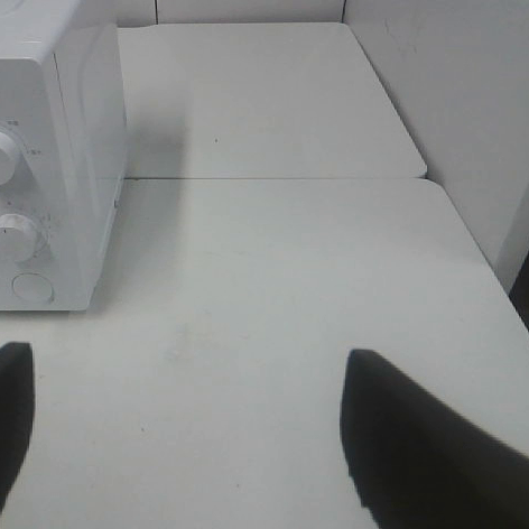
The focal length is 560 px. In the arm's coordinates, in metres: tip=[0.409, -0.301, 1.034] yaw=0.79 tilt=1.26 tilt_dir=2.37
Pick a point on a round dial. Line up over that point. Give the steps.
Round dial: pixel (16, 234)
Where the gripper would land: below the picture
Gap right in the picture ≈ -0.137 m
Gap up in the picture ≈ 0.267 m
Picture right, in the arm's axes = (cos(yaw), sin(yaw)) = (cos(0.79), sin(0.79)) = (0.704, 0.710)
Picture up, in the arm's axes = (-sin(yaw), cos(yaw)) = (-0.710, 0.704)
Move = gap right · picture right + gap up · picture up = -0.137 · (0.704, 0.710) + 0.267 · (-0.710, 0.704) = (-0.286, 0.091) m
Goal = tip + move = (0.409, -0.301) + (-0.286, 0.091) = (0.123, -0.210) m
Distance to move = √((-0.286)² + 0.091²) = 0.300 m
Lined up already (within 0.02 m)? 0.300 ≥ 0.02, so no
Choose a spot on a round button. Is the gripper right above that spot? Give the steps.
Round button: pixel (30, 287)
Where the gripper would land: below the picture
Gap right in the picture ≈ -0.144 m
Gap up in the picture ≈ 0.280 m
Picture right, in the arm's axes = (cos(yaw), sin(yaw)) = (cos(0.79), sin(0.79)) = (0.704, 0.710)
Picture up, in the arm's axes = (-sin(yaw), cos(yaw)) = (-0.710, 0.704)
Move = gap right · picture right + gap up · picture up = -0.144 · (0.704, 0.710) + 0.280 · (-0.710, 0.704) = (-0.300, 0.095) m
Goal = tip + move = (0.409, -0.301) + (-0.300, 0.095) = (0.109, -0.206) m
Distance to move = √((-0.300)² + 0.095²) = 0.315 m
Lined up (within 0.02 m)? 0.315 ≥ 0.02, so no
